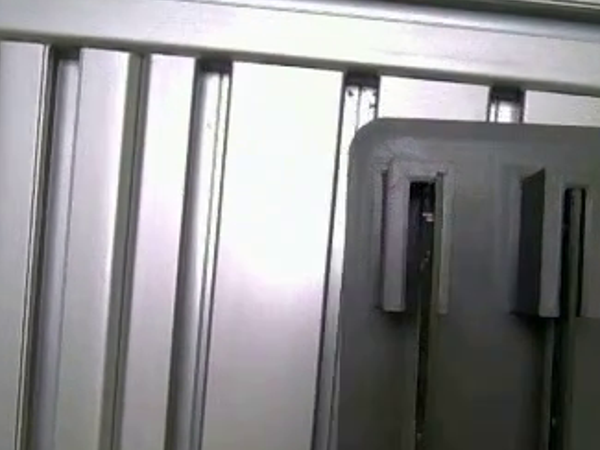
### Find the depth of the ribbed aluminium table at (41, 377). Give it in cm. Answer in a sentence.
It's about 19.8 centimetres away.

### Along the viewing direction, how far away is the ram at (423, 356) (cm)? Tell me briefly.
Looks like 18.3 centimetres.

### What's the range from the camera to point (180, 45) (cm)? Answer in a sentence.
That's 20.1 centimetres.

